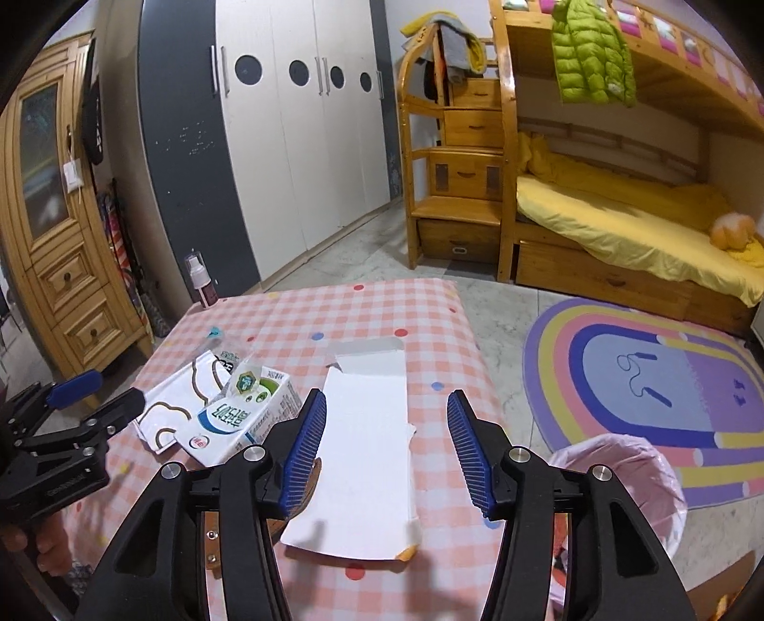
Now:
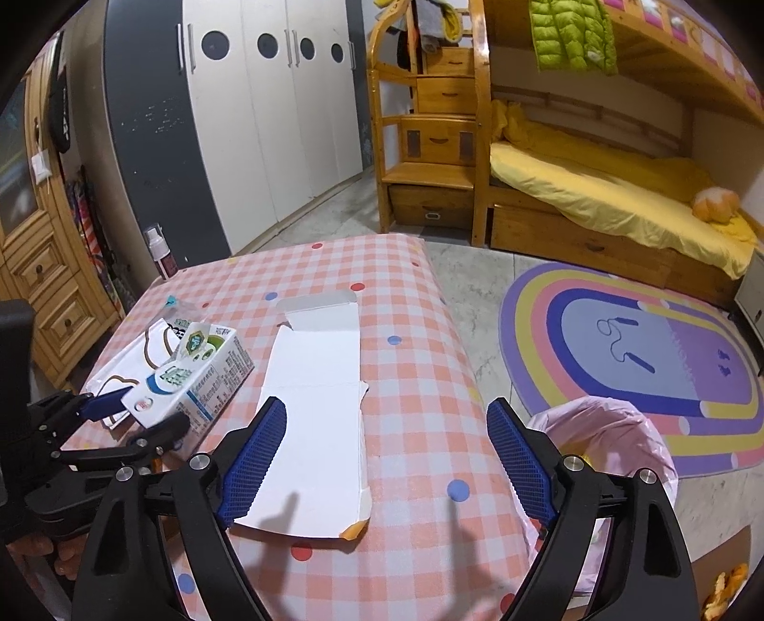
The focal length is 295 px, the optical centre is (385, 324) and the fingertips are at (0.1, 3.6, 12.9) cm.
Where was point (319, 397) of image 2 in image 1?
[370, 437]
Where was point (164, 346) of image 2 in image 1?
[213, 378]
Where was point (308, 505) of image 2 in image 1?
[361, 528]
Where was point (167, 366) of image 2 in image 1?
[219, 403]
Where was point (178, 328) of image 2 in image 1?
[225, 361]
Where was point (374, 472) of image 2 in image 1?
[422, 504]
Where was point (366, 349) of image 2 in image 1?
[412, 394]
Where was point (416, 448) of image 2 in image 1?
[457, 484]
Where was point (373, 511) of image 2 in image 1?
[421, 537]
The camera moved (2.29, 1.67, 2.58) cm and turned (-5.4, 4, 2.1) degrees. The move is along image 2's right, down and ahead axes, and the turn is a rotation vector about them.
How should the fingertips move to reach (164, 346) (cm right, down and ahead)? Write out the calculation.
Match in image 1: (213, 378)
Lens distortion: too large to triangulate
Depth by eye ≈ 23.0 cm
Right of the camera ≈ -21.8 cm
Down from the camera ≈ 2.1 cm
Offset = (right, down, depth) - fingertips = (-21.8, 2.1, 23.0) - (0.1, 3.6, 12.9) = (-21.9, -1.5, 10.1) cm
Would closing now pinch that exact spot? no
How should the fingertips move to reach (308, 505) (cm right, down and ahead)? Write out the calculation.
Match in image 1: (361, 528)
Lens distortion: too large to triangulate
Depth by eye ≈ 14.5 cm
Right of the camera ≈ -4.5 cm
Down from the camera ≈ 10.6 cm
Offset = (right, down, depth) - fingertips = (-4.5, 10.6, 14.5) - (0.1, 3.6, 12.9) = (-4.6, 7.0, 1.6) cm
Would closing now pinch that exact spot? no
